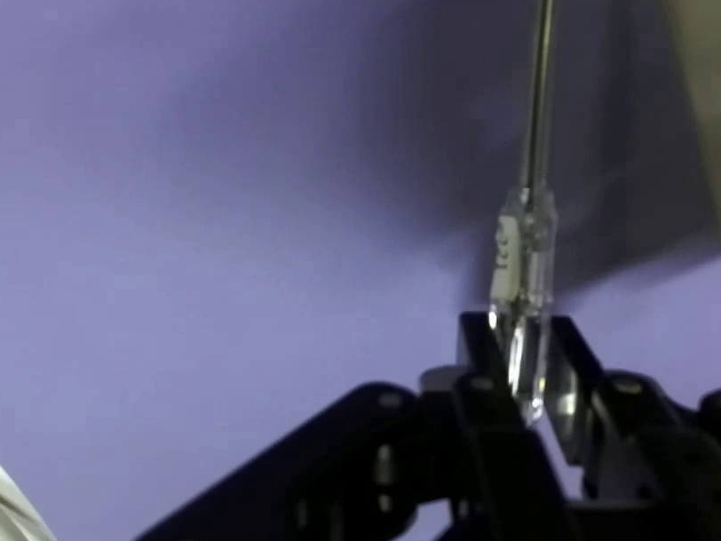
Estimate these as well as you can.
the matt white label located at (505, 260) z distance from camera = 16.3 centimeters
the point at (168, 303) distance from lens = 20.7 centimeters
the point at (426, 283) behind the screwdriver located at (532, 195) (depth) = 2.6 centimeters
